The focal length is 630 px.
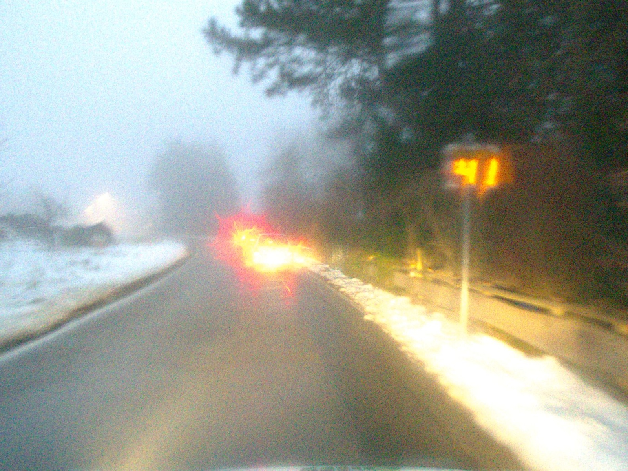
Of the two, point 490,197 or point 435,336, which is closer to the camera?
point 490,197

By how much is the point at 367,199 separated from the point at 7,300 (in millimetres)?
8764

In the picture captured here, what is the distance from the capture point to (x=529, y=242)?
7503 millimetres

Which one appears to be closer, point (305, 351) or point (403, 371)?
point (403, 371)

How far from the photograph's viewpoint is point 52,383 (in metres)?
6.42

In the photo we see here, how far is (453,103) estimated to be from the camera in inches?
420

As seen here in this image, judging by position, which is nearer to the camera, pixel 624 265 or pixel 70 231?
pixel 624 265

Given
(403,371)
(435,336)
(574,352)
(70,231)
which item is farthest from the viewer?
(70,231)

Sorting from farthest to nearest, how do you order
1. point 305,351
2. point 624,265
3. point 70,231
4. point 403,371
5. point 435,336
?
1. point 70,231
2. point 435,336
3. point 305,351
4. point 403,371
5. point 624,265

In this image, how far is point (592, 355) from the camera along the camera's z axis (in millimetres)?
6472

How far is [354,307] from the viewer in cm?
1343

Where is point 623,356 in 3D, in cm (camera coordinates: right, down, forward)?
(278, 104, 567)

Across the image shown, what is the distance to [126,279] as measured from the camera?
60.2 feet

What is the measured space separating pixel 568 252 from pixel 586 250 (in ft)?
0.80

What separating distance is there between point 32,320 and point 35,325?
1.03 ft

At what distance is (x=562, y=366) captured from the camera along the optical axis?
267 inches

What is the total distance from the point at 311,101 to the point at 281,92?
85 centimetres

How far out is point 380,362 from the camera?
760 cm

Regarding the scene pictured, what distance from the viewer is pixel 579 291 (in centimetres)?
708

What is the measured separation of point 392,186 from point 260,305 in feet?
11.9

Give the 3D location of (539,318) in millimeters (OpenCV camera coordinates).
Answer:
(2660, 932, 7479)

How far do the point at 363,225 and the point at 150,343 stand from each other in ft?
38.9

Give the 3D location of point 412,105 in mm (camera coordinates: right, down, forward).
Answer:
(1768, -2228, 11371)
